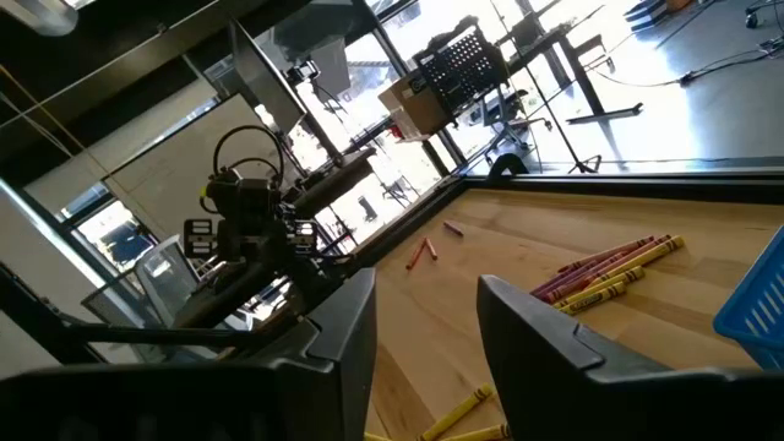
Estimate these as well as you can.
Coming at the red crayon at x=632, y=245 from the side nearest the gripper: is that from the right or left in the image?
Left
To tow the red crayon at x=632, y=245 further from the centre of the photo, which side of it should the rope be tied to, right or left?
Right
